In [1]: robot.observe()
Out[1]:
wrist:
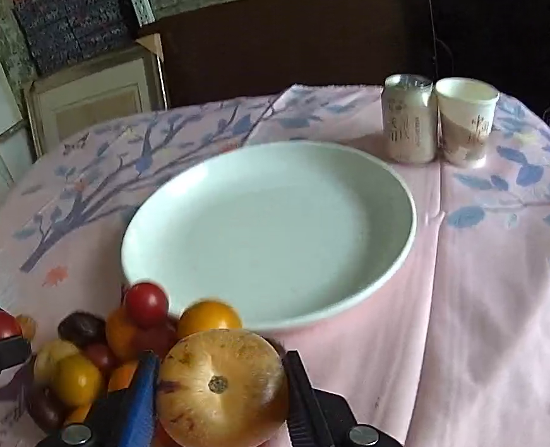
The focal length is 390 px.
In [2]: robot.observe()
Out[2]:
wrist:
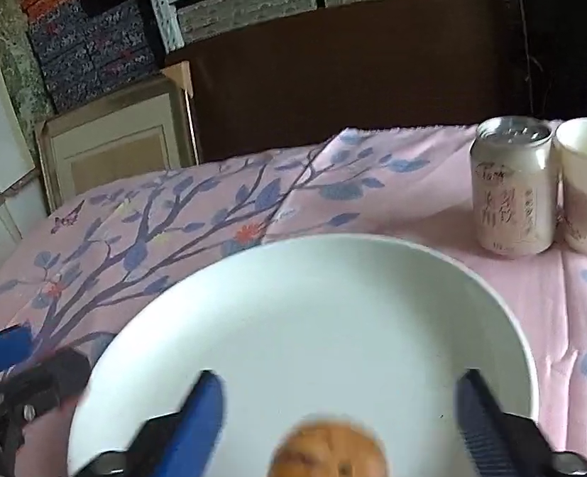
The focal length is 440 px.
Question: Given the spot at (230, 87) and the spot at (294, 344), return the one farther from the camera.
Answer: spot at (230, 87)

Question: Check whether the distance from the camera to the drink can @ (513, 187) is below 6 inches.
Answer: no

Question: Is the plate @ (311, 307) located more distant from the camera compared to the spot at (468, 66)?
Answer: no

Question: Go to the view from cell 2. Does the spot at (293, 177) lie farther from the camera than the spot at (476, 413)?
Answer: yes

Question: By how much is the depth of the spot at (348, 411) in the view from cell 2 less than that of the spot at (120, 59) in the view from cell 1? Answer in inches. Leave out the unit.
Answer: 38.1

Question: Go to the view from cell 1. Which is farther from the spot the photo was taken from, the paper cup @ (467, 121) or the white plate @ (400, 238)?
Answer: paper cup

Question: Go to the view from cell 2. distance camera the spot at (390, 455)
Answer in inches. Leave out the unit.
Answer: 7.5

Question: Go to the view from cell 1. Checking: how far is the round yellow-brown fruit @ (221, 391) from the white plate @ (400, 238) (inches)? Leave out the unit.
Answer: 8.7

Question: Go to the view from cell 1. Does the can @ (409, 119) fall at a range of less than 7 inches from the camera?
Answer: no

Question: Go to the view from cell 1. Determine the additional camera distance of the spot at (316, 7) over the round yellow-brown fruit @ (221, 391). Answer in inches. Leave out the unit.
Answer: 36.4

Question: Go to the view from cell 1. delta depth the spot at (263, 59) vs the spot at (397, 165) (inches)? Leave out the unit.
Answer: 28.5

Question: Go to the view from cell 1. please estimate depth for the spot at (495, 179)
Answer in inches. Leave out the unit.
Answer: 14.3

